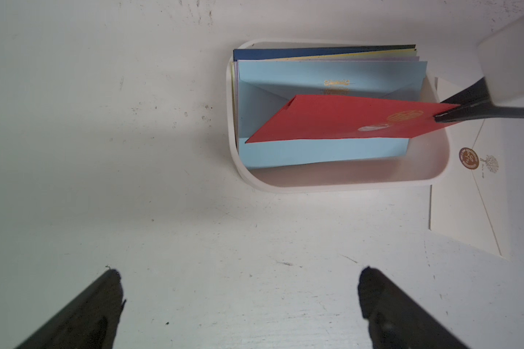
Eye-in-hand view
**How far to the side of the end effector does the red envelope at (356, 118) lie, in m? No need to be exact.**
From here, 0.09 m to the right.

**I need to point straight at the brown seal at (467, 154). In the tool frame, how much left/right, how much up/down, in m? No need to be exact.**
Move 0.31 m to the right and 0.08 m down.

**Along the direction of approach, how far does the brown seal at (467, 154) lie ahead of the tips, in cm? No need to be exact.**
Around 23 cm to go.

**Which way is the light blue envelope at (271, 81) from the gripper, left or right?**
Right, no doubt.

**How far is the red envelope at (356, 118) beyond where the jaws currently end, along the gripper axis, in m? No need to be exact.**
Still 0.13 m.

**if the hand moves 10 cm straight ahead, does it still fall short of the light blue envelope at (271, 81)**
yep

